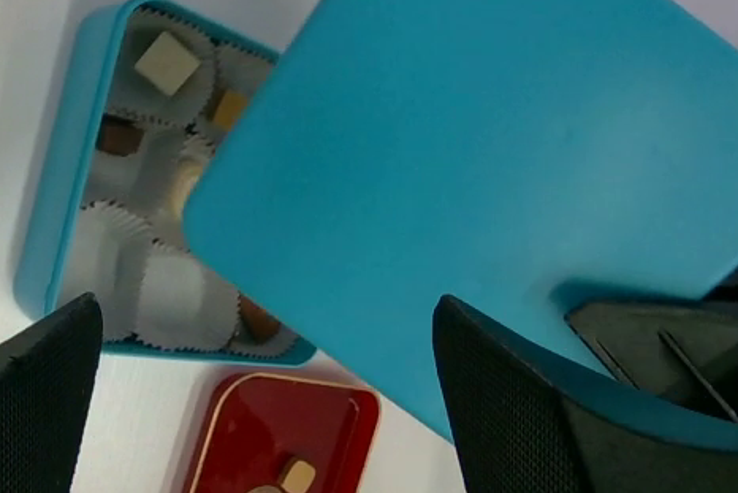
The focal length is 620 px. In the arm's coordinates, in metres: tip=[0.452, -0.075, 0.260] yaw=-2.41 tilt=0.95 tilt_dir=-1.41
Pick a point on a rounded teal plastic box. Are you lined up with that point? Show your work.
Rounded teal plastic box: pixel (100, 34)
Spot straight below the gripper: (5, 228)
Gap right in the picture ≈ 0.039 m
Gap up in the picture ≈ 0.101 m
Picture right, in the arm's axes = (cos(yaw), sin(yaw)) = (cos(-2.41), sin(-2.41)) = (-0.744, -0.668)
Picture up, in the arm's axes = (-sin(yaw), cos(yaw)) = (0.668, -0.744)
Move = gap right * picture right + gap up * picture up = 0.039 * (-0.744, -0.668) + 0.101 * (0.668, -0.744) = (0.038, -0.101) m
Goal = tip + move = (0.452, -0.075) + (0.038, -0.101) = (0.490, -0.176) m
Distance to move = sqrt(0.038^2 + (-0.101)^2) = 0.108 m
Lined up (within 0.02 m)? 0.108 >= 0.02, so no
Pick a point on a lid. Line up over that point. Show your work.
Lid: pixel (498, 126)
Spot straight below the gripper: (5, 228)
Gap right in the picture ≈ 0.114 m
Gap up in the picture ≈ 0.049 m
Picture right, in the arm's axes = (cos(yaw), sin(yaw)) = (cos(-2.41), sin(-2.41)) = (-0.744, -0.668)
Picture up, in the arm's axes = (-sin(yaw), cos(yaw)) = (0.668, -0.744)
Move = gap right * picture right + gap up * picture up = 0.114 * (-0.744, -0.668) + 0.049 * (0.668, -0.744) = (-0.052, -0.113) m
Goal = tip + move = (0.452, -0.075) + (-0.052, -0.113) = (0.400, -0.188) m
Distance to move = sqrt((-0.052)^2 + (-0.113)^2) = 0.124 m
Lined up to begin with (within 0.02 m)? 0.124 >= 0.02, so no
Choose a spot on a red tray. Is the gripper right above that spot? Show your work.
Red tray: pixel (266, 419)
Spot straight below the gripper: (5, 228)
Gap right in the picture ≈ 0.178 m
Gap up in the picture ≈ -0.155 m
Picture right, in the arm's axes = (cos(yaw), sin(yaw)) = (cos(-2.41), sin(-2.41)) = (-0.744, -0.668)
Picture up, in the arm's axes = (-sin(yaw), cos(yaw)) = (0.668, -0.744)
Move = gap right * picture right + gap up * picture up = 0.178 * (-0.744, -0.668) + (-0.155) * (0.668, -0.744) = (-0.236, -0.004) m
Goal = tip + move = (0.452, -0.075) + (-0.236, -0.004) = (0.216, -0.079) m
Distance to move = sqrt((-0.236)^2 + (-0.004)^2) = 0.236 m
Lined up (within 0.02 m)? 0.236 >= 0.02, so no
